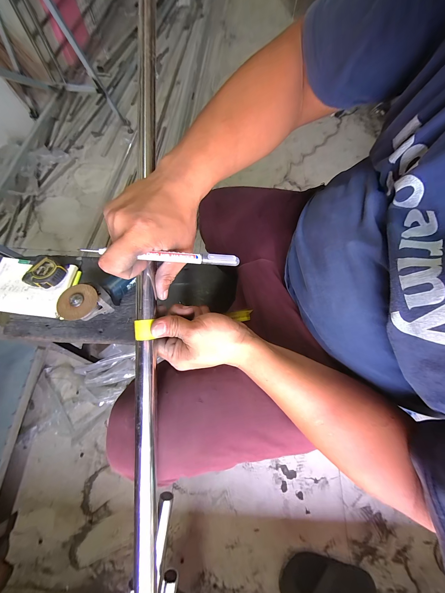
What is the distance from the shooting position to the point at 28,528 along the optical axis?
67.7 cm

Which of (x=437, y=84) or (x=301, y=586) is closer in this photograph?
(x=437, y=84)

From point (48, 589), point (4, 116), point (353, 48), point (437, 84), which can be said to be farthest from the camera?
point (4, 116)

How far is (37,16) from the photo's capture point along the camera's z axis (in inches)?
50.30

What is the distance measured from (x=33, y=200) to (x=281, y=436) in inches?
63.86

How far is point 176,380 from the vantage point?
291mm

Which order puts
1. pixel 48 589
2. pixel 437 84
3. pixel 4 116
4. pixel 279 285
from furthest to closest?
pixel 4 116, pixel 48 589, pixel 279 285, pixel 437 84

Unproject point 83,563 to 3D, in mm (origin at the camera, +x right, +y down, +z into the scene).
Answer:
(-427, 820, 652)

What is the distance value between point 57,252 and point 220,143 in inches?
47.21

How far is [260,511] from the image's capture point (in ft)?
2.371

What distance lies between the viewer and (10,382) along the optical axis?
738 millimetres

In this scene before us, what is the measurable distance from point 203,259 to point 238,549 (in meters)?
0.980

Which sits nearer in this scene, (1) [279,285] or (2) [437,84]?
(2) [437,84]

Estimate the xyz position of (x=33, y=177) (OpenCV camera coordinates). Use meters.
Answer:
(-1.065, -0.672, 1.195)

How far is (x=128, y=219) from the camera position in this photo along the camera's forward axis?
201mm

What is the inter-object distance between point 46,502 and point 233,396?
92.0cm

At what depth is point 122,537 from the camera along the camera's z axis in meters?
0.685

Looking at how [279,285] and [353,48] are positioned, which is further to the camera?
[279,285]

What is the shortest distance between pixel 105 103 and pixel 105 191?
78.8 cm

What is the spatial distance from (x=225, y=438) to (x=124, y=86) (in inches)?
91.86

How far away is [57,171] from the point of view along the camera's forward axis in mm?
1277

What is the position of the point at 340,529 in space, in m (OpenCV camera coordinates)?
(0.408, 0.802, 0.732)

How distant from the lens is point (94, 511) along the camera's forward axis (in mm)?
704
